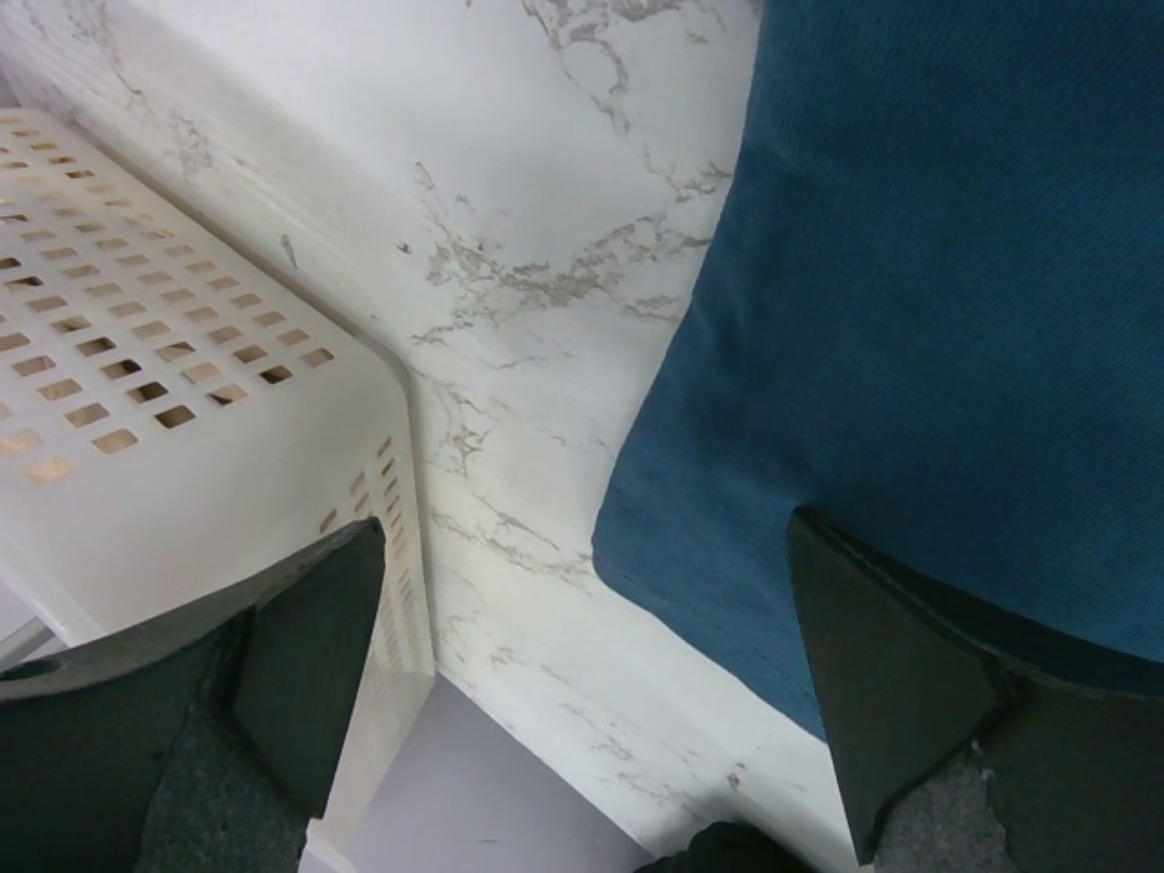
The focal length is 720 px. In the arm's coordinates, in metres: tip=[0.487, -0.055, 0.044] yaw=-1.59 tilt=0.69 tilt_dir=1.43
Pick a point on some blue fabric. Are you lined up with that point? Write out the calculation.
Blue fabric: at (915, 353)
Spot straight below the gripper: (655, 459)
Error right in the picture: about 0.044 m
Error up in the picture: about 0.051 m
Picture right, in the arm's axes = (cos(yaw), sin(yaw)) = (cos(-1.59), sin(-1.59)) = (-0.019, -1.000)
Picture up, in the arm's axes = (-sin(yaw), cos(yaw)) = (1.000, -0.019)
Move = error right * picture right + error up * picture up = 0.044 * (-0.019, -1.000) + 0.051 * (1.000, -0.019) = (0.050, -0.045) m
New position = tip + move = (0.487, -0.055) + (0.050, -0.045) = (0.537, -0.100) m
Distance to move = sqrt(0.050^2 + (-0.045)^2) = 0.067 m
Lined up (within 0.02 m)? 0.067 >= 0.02, so no
